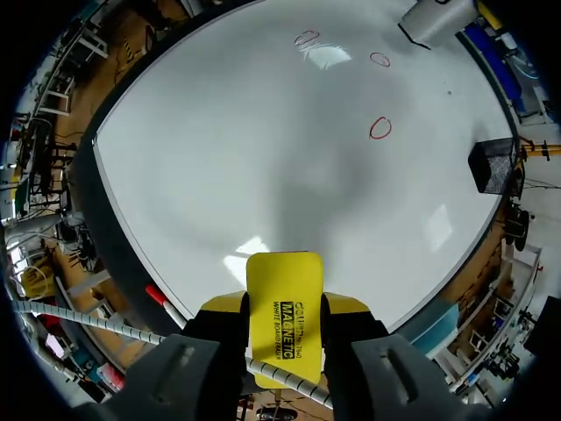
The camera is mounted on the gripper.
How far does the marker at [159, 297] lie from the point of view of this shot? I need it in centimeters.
21.0
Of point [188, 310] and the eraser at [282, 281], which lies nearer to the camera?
eraser at [282, 281]
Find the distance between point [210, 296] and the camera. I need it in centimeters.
20.9
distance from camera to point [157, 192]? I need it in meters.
0.193
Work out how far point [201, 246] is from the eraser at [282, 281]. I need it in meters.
0.139
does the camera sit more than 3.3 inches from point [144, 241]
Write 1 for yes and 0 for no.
1
